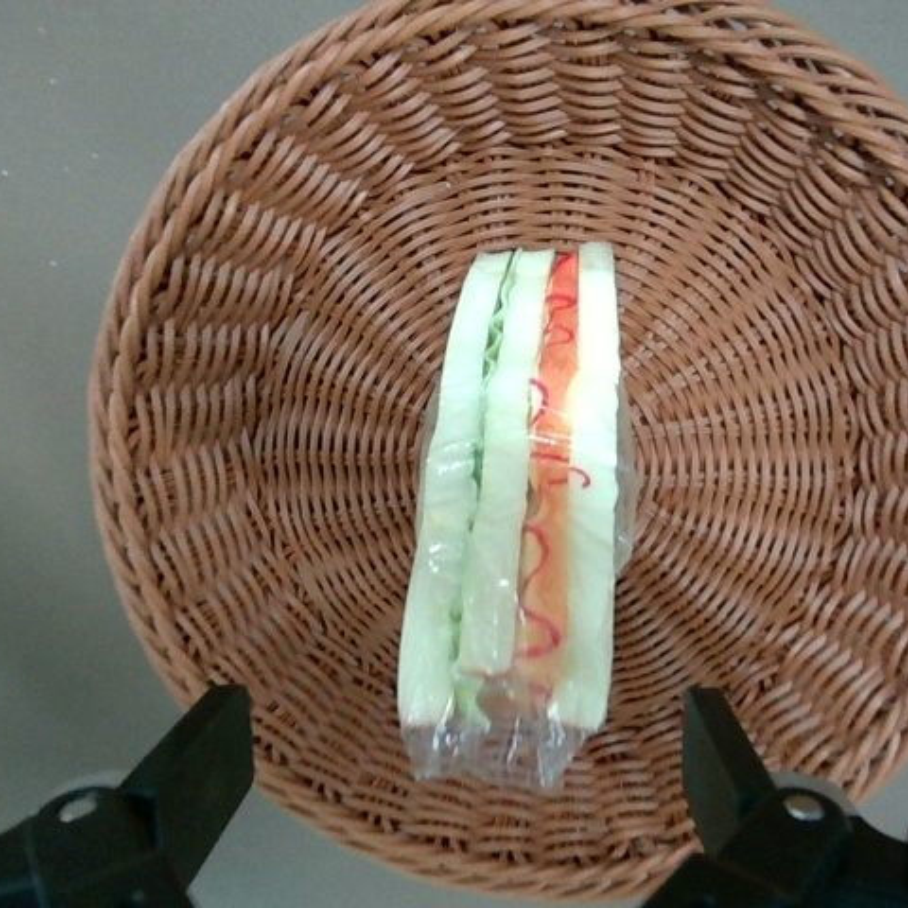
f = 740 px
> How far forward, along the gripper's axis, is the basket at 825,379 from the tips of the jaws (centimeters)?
10.5 cm
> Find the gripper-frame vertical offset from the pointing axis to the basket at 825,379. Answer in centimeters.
up 6.6 cm
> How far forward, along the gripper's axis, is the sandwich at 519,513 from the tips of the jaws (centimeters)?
2.1 cm
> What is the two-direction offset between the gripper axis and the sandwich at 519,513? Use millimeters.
right 10 mm, up 37 mm
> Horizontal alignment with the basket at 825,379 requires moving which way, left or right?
right
